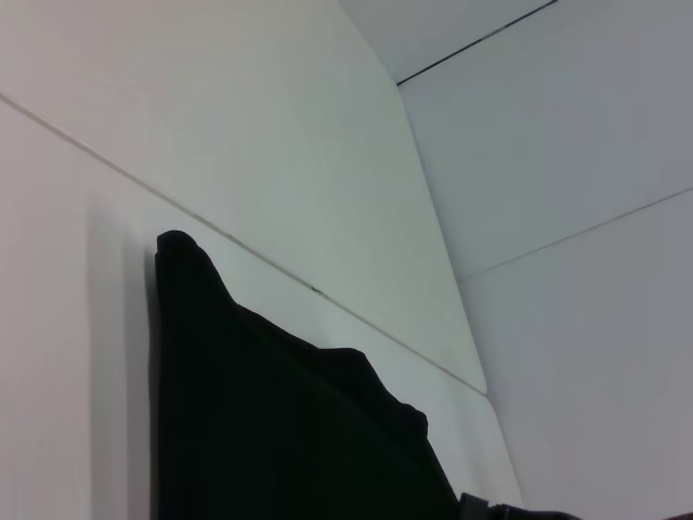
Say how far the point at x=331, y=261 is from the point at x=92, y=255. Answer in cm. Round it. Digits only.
29
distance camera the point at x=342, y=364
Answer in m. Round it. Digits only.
0.47
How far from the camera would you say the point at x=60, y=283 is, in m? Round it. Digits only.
0.29
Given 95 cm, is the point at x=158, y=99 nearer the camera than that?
yes
